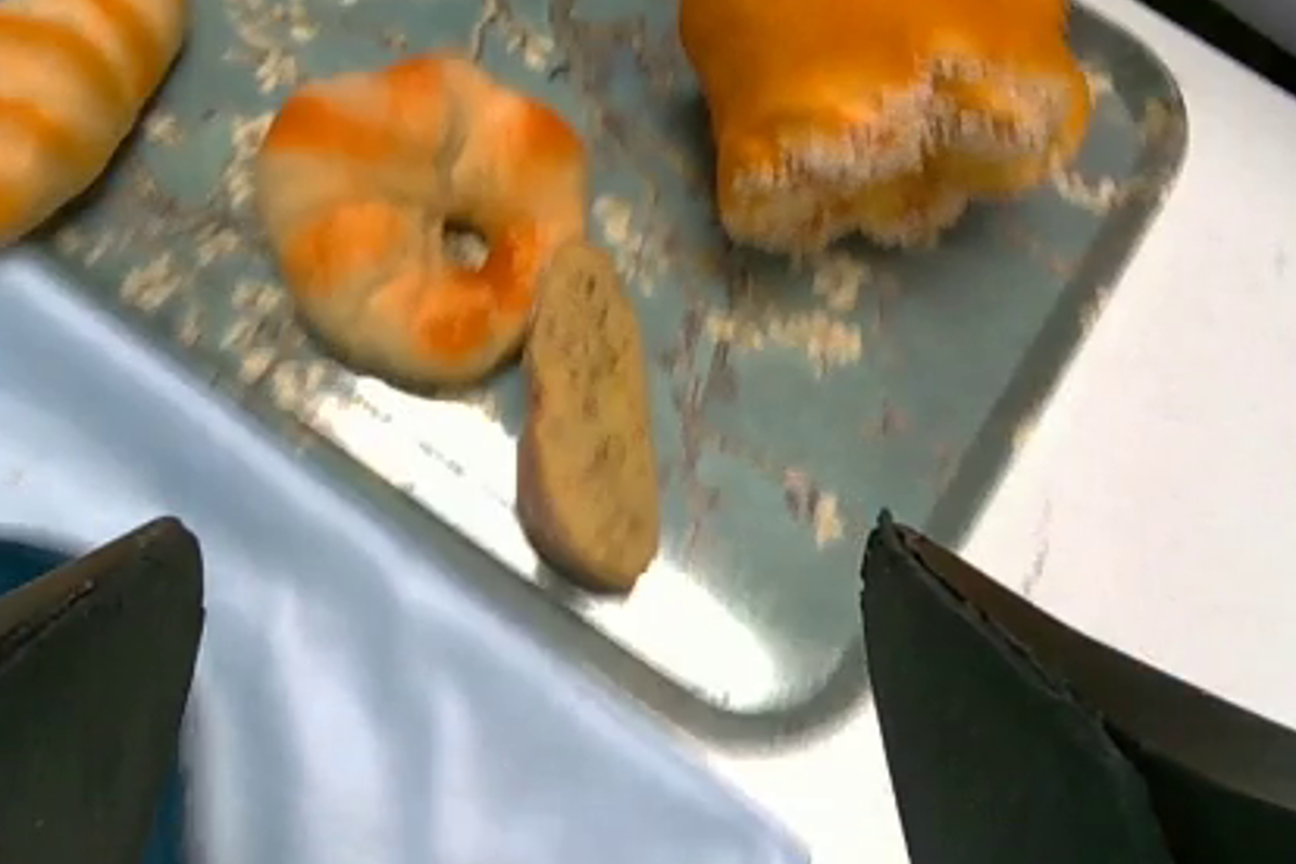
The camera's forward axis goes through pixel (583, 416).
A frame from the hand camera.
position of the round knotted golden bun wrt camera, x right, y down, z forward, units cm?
-5.2, -6.3, 38.7

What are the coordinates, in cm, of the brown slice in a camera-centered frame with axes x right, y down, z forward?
0.1, 0.0, 37.2

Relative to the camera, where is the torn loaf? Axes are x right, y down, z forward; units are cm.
8.3, -10.7, 34.5

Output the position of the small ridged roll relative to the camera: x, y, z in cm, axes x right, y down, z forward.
-17.1, -10.3, 38.6

